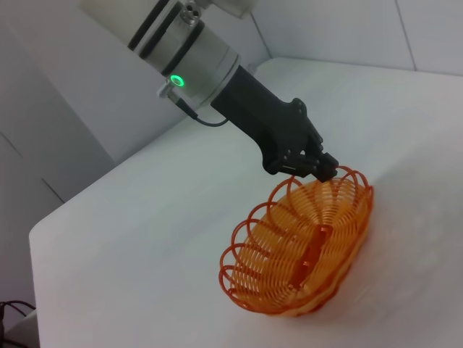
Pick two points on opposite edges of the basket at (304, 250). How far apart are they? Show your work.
Physical span ≈ 15.2 cm
Edge pixels: (256, 313), (330, 180)
Apparent span = √((330 - 256)² + (313 - 180)²) = 152 px
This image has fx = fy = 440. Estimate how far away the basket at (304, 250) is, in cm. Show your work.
Depth = focal length × physical span / apparent span = 440 × 15.2 / 152 = 44.0 cm
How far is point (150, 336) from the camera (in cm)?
45.1
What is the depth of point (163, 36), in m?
0.355
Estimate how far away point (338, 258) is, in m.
0.377
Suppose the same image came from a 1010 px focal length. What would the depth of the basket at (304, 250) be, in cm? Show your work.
Depth = focal length × physical span / apparent span = 1010 × 15.2 / 152 = 101.0 cm
